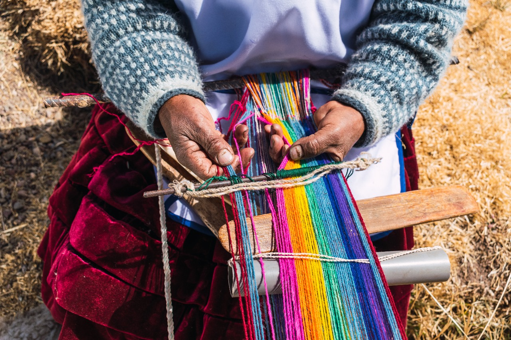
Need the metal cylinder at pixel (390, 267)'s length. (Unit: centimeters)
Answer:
Approximately 33.5 cm.
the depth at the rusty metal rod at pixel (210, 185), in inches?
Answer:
I'd say 26.7 in.
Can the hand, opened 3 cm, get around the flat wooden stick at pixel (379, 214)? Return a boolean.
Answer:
False
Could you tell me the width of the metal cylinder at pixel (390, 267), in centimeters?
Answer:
About 5.0 cm, judging by the image.
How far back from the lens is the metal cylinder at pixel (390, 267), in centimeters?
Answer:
Depth: 69.2 cm.
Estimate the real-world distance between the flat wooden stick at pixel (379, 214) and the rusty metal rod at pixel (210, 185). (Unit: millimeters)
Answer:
It's about 279 mm.
